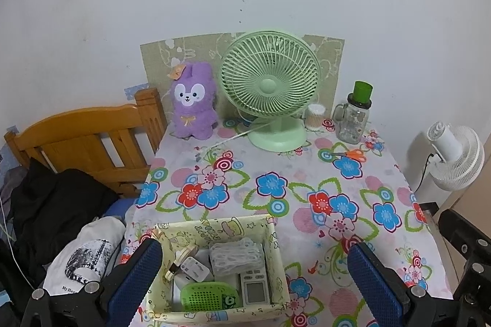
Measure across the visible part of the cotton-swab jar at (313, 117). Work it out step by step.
Actual size ≈ 8.4 cm
Endpoints: (312, 130), (316, 103)
Apparent size = sqrt((316 - 312)^2 + (130 - 103)^2) = 27 px
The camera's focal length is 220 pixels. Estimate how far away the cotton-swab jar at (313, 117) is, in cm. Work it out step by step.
Depth = focal length * actual size / apparent size = 220 * 8.4 / 27 = 68.4 cm
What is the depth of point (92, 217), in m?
0.70
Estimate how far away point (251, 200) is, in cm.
49.4
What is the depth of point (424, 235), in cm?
40.5
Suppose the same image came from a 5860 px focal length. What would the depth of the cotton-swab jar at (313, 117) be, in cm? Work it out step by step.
Depth = focal length * actual size / apparent size = 5860 * 8.4 / 27 = 1823.1 cm
